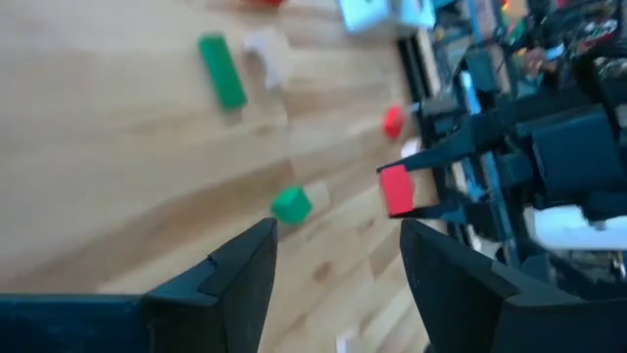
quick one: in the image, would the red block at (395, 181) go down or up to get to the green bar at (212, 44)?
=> Up.
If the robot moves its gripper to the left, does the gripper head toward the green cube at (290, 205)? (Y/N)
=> Y.
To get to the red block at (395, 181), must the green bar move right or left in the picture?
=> Right.
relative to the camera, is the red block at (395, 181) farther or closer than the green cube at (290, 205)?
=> Closer.
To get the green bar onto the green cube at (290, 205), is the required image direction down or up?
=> Down.
